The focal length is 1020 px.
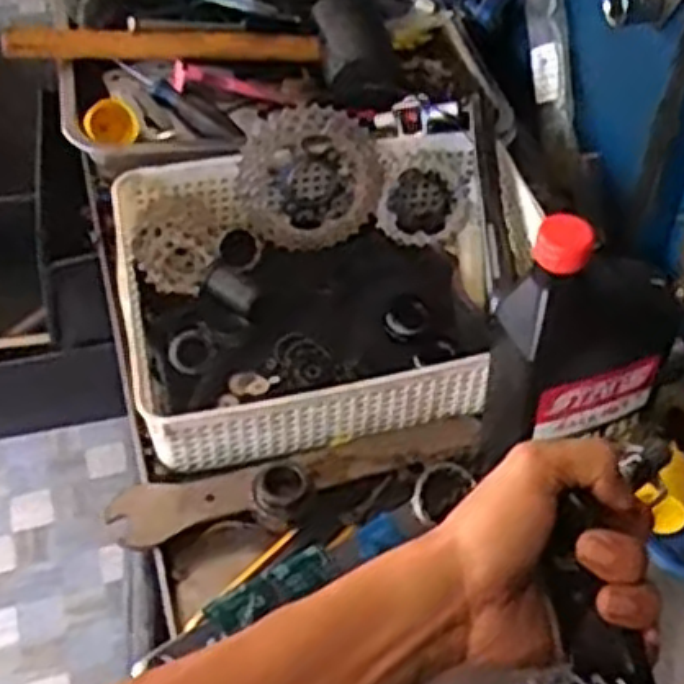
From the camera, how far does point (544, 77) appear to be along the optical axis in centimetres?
92.6

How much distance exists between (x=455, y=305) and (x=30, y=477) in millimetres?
1165

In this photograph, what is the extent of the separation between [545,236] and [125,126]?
451 mm

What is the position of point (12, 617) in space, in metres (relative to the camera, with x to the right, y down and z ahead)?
(-0.496, 0.415, 1.594)

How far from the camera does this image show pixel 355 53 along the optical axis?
0.90m

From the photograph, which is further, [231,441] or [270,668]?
[231,441]

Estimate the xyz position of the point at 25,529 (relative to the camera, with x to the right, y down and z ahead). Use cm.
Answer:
(-50.9, 30.0, 169.3)

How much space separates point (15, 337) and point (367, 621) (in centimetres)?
93.5

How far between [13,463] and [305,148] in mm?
1114

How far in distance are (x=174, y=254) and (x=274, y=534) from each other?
262 mm

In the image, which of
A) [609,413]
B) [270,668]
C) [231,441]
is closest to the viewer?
[270,668]

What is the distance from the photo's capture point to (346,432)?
0.74 meters

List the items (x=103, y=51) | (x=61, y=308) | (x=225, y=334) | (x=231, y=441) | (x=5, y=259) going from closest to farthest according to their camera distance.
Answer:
(x=231, y=441) → (x=225, y=334) → (x=103, y=51) → (x=61, y=308) → (x=5, y=259)

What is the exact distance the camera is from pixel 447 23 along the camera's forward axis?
1.01 m

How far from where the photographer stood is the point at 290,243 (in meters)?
0.87

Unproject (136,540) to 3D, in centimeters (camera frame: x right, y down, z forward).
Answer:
(-13.3, 12.9, 68.2)

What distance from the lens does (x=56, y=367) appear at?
1.19 meters

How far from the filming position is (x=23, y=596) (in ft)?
5.25

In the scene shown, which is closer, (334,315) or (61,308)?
(334,315)

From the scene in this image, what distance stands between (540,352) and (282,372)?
0.830 feet

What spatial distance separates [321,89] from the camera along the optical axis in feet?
2.96

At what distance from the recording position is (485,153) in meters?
0.84

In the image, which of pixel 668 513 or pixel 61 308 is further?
pixel 61 308
